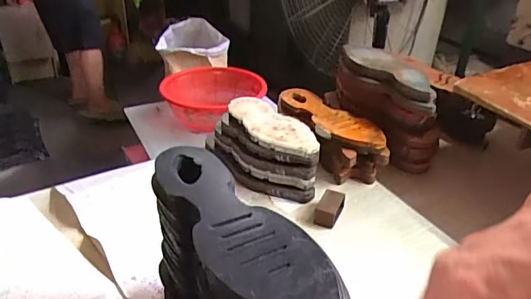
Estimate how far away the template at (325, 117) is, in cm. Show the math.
Opposite edges: (279, 94), (386, 148)
Physical size: about 25.1 cm
Size in the image = sqrt((386 - 279)^2 + (148 - 94)^2) = 120 px
Focal length: about 460 px
Distance = focal length * physical size / size in the image = 460 * 25.1 / 120 = 96.2 cm
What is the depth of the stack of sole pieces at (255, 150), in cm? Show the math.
Opposite edges: (217, 123), (315, 191)
Physical size: about 23.9 cm
Size in the image = sqrt((315 - 217)^2 + (191 - 123)^2) = 119 px
Distance = focal length * physical size / size in the image = 460 * 23.9 / 119 = 92.4 cm
